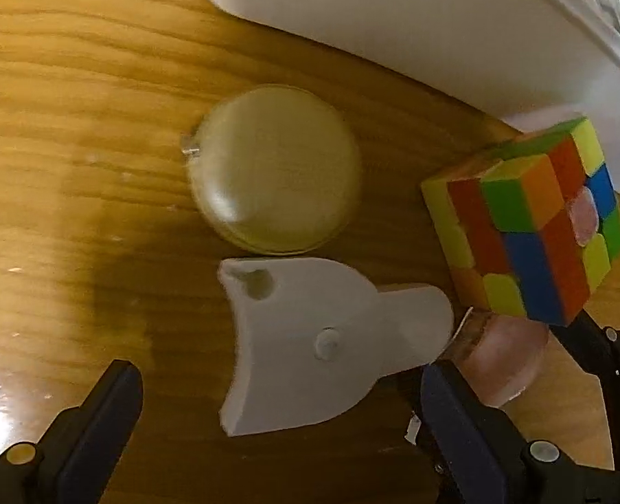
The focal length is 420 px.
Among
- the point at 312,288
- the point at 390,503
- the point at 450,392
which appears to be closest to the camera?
the point at 450,392

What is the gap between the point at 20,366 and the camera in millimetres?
104

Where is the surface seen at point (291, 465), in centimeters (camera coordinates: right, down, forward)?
(-0.6, 7.7, 13.8)

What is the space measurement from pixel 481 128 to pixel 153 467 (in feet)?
0.60

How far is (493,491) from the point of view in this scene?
6.6 centimetres

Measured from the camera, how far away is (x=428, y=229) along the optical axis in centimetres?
15.5

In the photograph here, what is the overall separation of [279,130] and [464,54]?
6.4 centimetres

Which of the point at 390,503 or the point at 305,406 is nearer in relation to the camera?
the point at 305,406

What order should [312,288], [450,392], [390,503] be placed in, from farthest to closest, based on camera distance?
[390,503] > [312,288] > [450,392]

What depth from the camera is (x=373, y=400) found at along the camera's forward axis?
14.9 cm

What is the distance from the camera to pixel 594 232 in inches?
4.64

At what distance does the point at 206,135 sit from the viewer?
0.376 ft

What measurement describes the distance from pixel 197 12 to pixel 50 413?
0.14 metres

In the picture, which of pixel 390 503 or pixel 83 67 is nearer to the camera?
pixel 83 67

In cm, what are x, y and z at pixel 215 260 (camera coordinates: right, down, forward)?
(-2.9, 0.3, 12.7)

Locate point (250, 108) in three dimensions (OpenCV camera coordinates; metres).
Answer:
(-0.016, -0.041, 0.114)

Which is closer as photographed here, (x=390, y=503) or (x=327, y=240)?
(x=327, y=240)

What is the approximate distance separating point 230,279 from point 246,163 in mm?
32

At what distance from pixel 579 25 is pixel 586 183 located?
0.05 m

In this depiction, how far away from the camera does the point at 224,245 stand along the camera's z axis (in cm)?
12.8

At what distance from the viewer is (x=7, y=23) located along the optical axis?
3.84 inches

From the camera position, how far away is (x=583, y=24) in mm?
78
